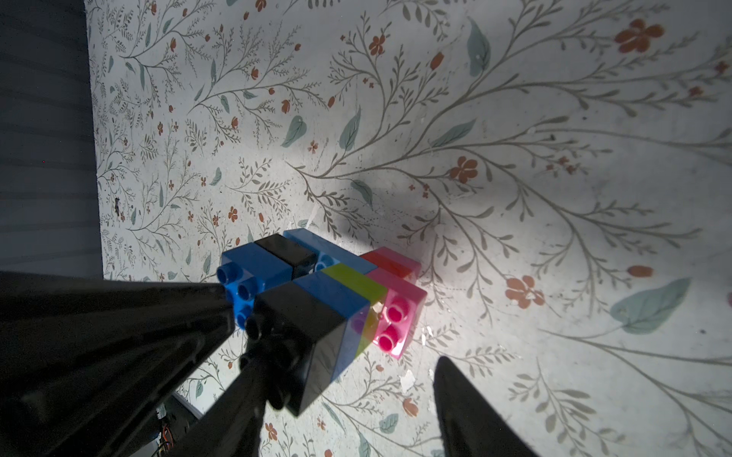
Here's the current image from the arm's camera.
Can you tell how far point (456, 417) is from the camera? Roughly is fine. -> Estimated at 8 cm.
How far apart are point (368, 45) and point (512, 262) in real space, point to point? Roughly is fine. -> Straight line: 17 cm.
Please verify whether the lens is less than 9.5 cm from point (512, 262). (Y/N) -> N
